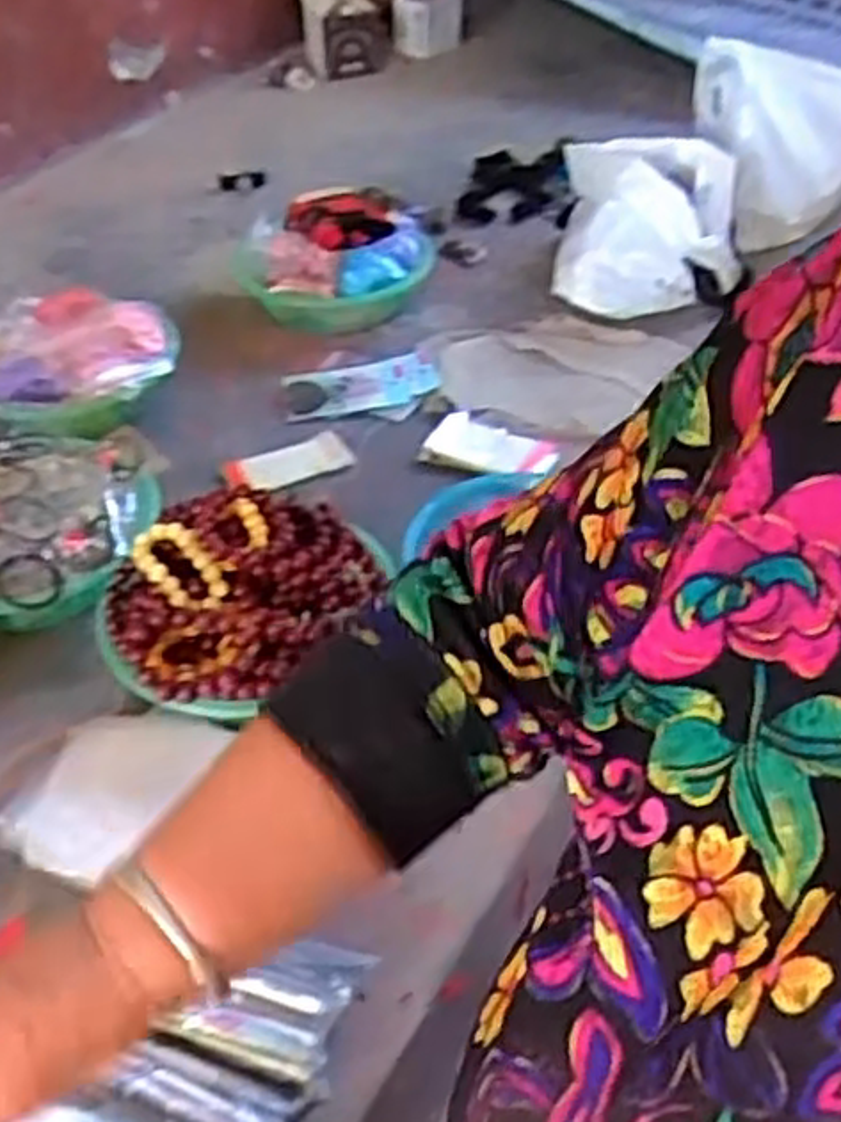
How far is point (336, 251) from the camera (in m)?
1.373
